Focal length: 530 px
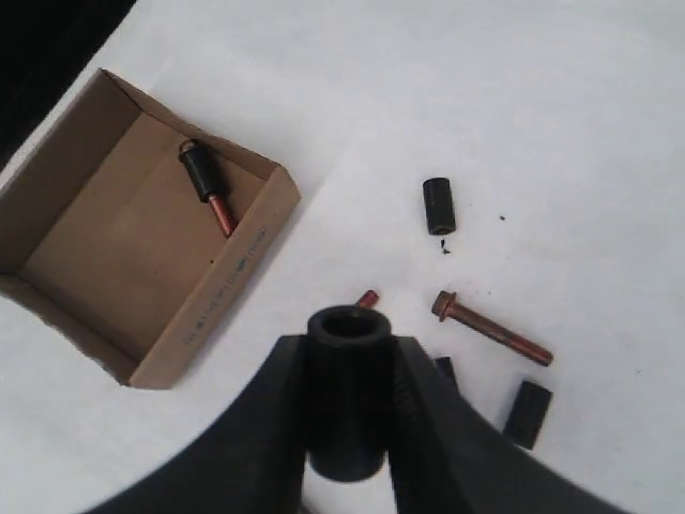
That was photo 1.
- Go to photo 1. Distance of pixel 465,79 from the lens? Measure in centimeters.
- Approximately 41.3 cm.
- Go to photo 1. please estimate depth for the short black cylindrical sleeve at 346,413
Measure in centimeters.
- Approximately 10.4 cm.
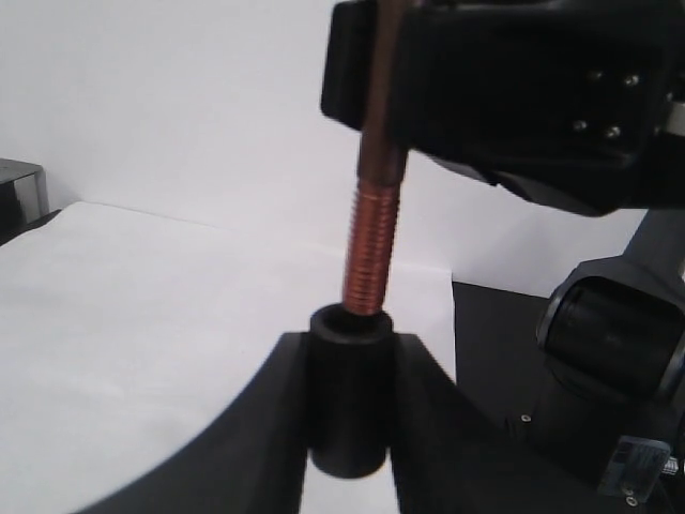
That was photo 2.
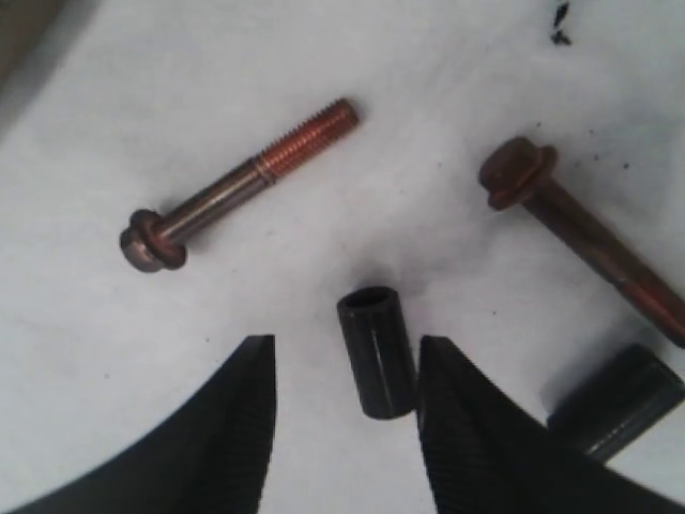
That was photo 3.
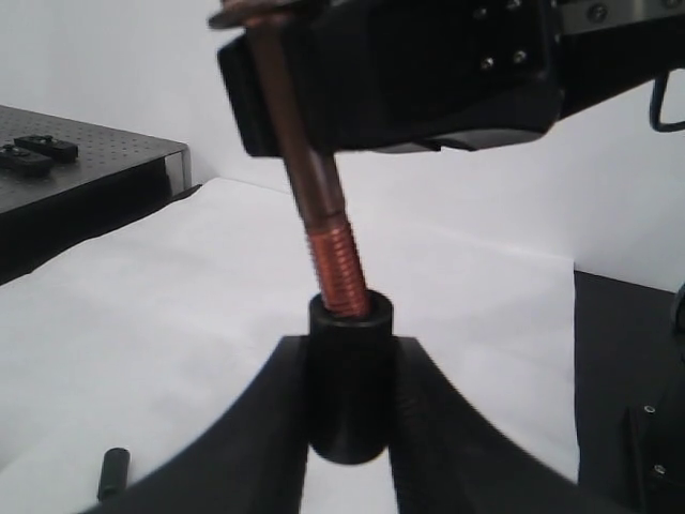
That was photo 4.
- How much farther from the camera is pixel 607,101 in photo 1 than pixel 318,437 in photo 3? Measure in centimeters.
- 19.7 cm.
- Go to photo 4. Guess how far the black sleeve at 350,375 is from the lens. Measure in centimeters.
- Approximately 10.2 cm.
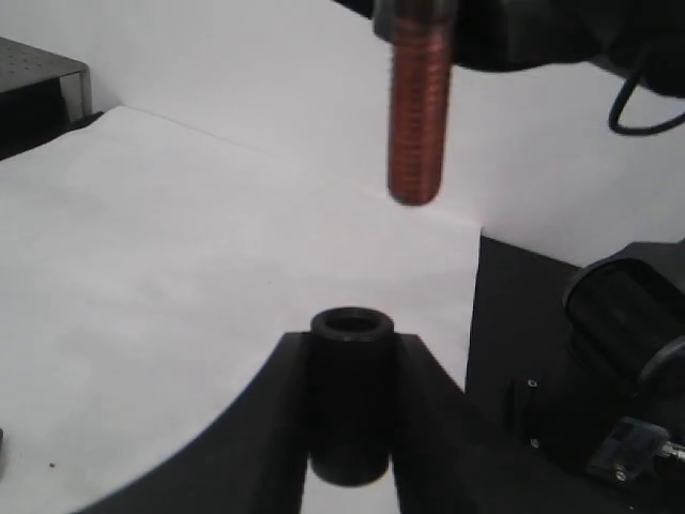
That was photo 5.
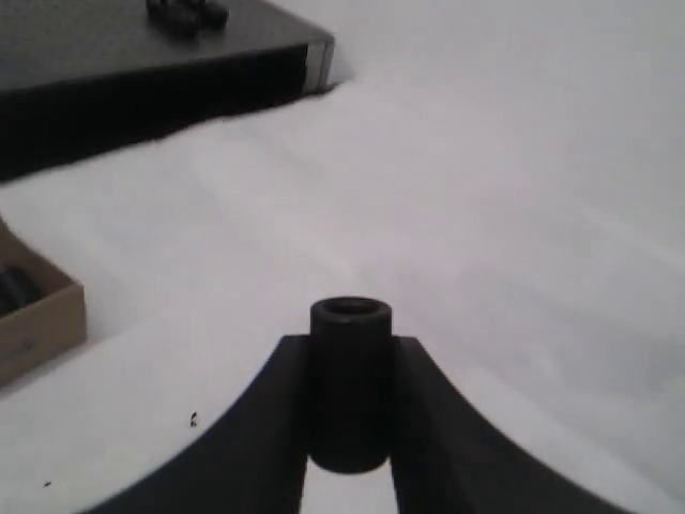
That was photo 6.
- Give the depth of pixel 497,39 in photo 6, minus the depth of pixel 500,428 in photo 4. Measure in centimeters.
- 21.0 cm.
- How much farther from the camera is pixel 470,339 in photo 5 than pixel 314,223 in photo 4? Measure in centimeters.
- 47.6 cm.
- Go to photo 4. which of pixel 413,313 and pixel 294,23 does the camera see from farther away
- Pixel 413,313.
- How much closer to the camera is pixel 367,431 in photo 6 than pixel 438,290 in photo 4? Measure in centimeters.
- 54.3 cm.
